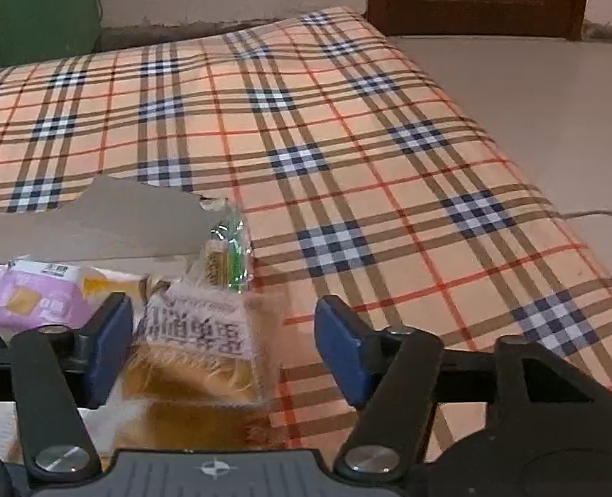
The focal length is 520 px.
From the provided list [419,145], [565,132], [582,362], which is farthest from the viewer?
[565,132]

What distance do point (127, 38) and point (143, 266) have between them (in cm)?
139.8

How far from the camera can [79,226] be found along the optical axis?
0.930ft

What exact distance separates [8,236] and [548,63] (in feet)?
5.912

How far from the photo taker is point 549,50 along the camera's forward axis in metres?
1.705

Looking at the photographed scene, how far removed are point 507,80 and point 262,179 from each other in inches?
54.63

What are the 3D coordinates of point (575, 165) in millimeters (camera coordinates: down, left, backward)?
(-179, -679, -1179)

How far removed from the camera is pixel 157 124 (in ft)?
1.363

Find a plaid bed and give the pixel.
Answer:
(323, 126)

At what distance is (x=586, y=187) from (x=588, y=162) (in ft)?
0.394

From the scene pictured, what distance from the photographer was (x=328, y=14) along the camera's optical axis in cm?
62.7

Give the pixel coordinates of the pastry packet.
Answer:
[200,344]

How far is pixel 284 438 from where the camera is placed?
0.223 meters

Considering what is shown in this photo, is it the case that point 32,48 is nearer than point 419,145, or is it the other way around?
point 419,145

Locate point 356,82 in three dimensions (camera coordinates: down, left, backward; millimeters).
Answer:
(-153, -49, -476)

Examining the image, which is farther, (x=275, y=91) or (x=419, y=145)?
(x=275, y=91)

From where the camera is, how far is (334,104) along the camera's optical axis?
44.8 centimetres

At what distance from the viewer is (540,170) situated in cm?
115.5

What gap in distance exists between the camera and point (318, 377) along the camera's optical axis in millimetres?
249
